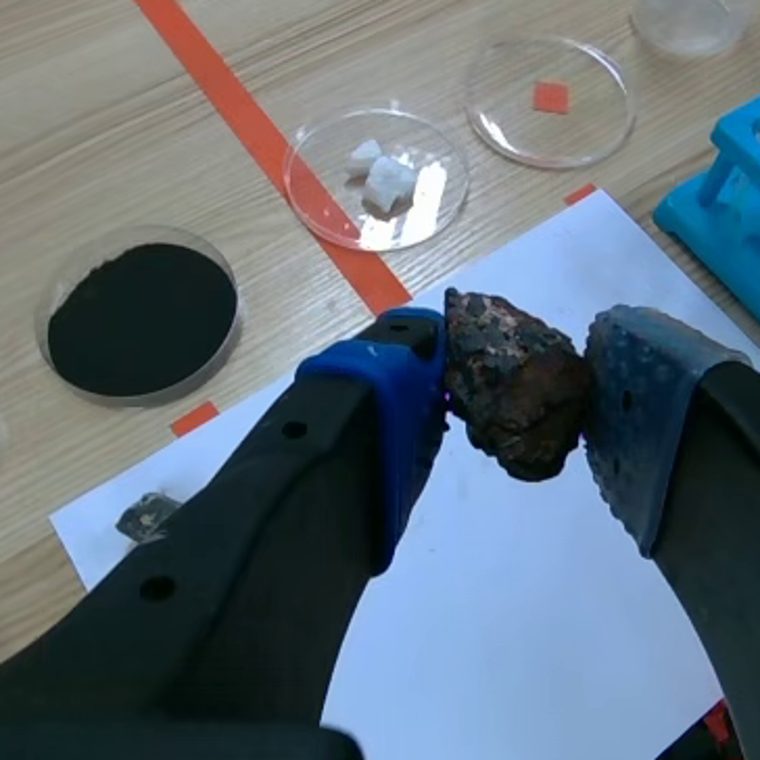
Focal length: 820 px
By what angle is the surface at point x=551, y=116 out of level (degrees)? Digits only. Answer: 0
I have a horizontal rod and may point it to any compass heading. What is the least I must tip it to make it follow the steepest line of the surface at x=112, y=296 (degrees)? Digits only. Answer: 2
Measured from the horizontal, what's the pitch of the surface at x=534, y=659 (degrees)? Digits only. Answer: 0
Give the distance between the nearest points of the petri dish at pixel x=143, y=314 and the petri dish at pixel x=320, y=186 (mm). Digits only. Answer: 46
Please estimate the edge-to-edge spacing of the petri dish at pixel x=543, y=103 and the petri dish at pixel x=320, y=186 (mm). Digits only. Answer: 17
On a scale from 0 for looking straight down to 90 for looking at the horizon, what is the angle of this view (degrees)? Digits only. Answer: 26
